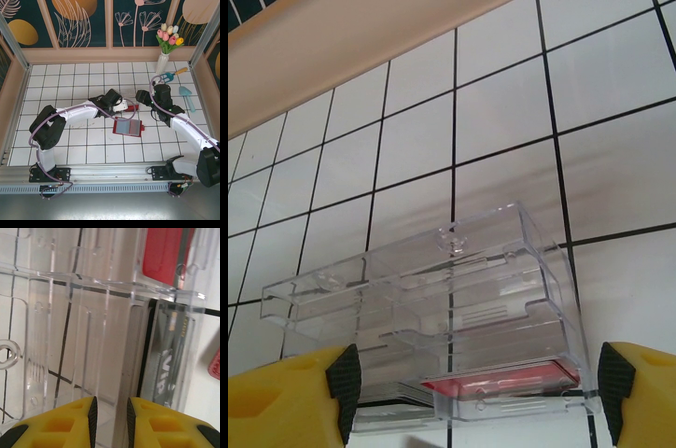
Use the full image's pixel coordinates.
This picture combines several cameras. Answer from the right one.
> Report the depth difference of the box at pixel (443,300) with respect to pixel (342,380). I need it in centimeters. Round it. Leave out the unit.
22
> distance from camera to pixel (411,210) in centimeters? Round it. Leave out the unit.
36
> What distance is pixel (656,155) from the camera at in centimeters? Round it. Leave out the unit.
26
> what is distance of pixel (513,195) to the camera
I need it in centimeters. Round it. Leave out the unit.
31
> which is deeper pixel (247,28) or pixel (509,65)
pixel (247,28)
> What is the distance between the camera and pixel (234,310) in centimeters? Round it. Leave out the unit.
45
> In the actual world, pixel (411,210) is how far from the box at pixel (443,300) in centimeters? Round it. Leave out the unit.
10
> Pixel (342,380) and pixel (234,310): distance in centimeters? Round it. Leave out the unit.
44
